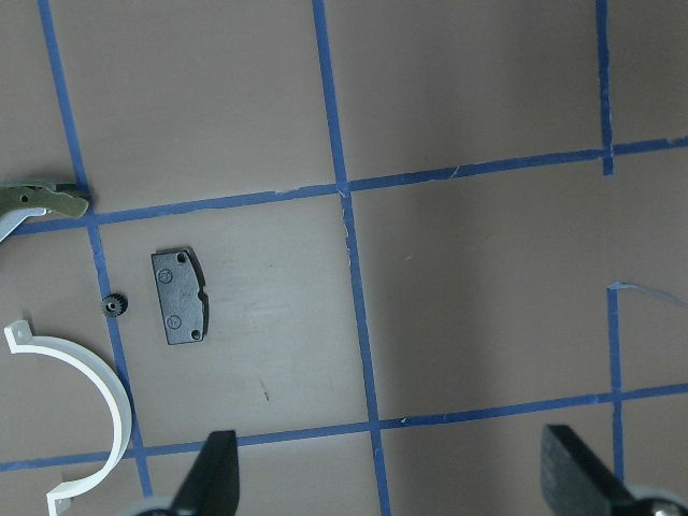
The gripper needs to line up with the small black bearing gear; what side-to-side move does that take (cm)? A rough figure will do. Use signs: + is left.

24

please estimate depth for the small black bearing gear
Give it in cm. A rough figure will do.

47

